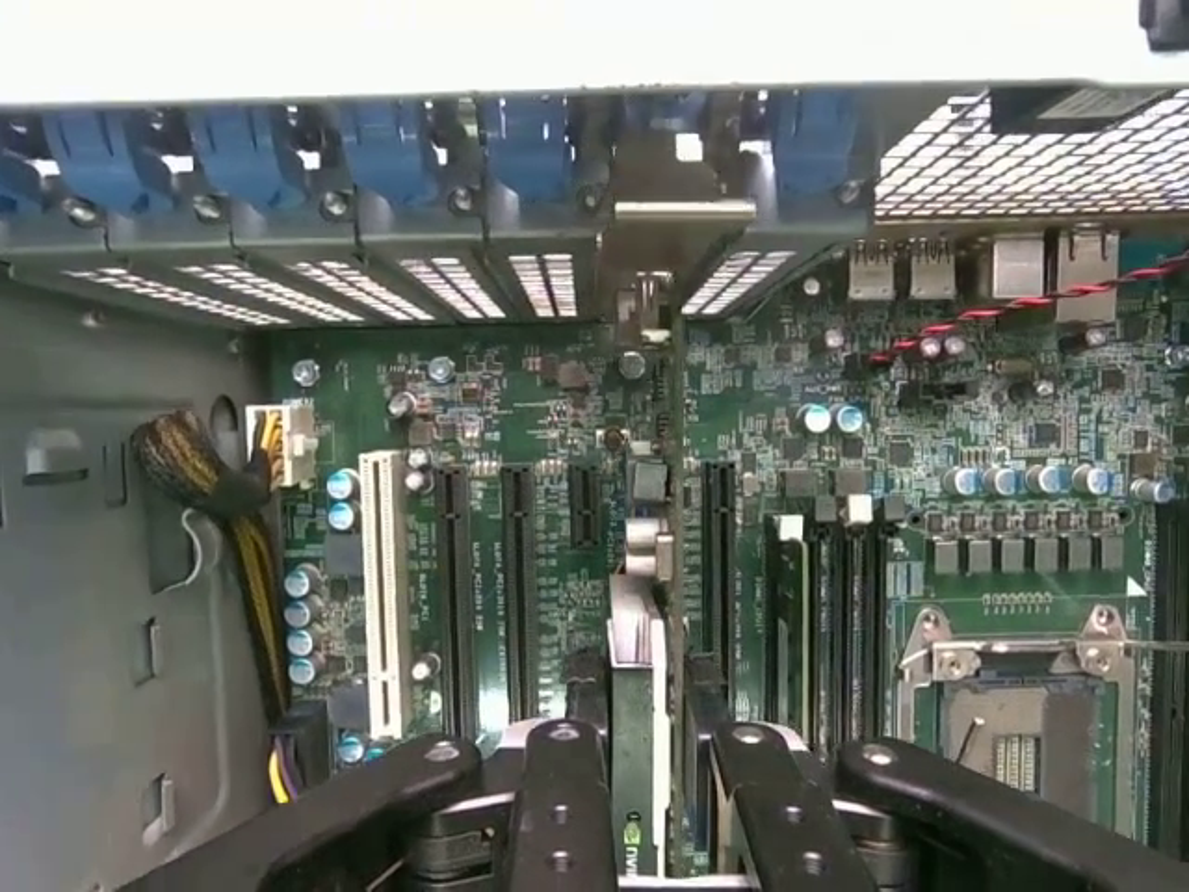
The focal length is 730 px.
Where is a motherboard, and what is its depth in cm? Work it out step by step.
Pixel: (905, 547)
Edges: (291, 597), (1160, 532)
Size in the image = √((1160 - 291)² + (597 - 532)²) = 871 px
Real size ≈ 27.2 cm
Depth = focal length × real size / size in the image = 730 × 27.2 / 871 = 22.8 cm
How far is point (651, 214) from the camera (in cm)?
10.9
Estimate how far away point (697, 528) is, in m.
0.227
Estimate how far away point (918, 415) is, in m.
0.226
